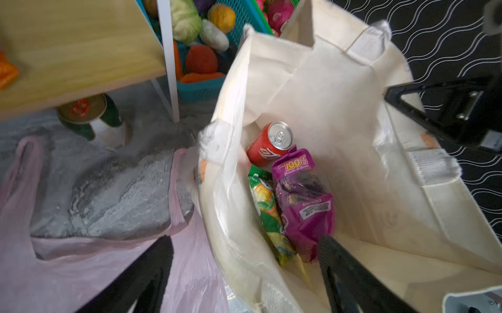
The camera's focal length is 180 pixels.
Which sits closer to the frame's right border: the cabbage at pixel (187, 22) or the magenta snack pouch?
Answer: the magenta snack pouch
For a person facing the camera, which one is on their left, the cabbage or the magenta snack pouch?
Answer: the magenta snack pouch
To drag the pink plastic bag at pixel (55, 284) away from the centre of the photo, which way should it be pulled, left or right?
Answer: left
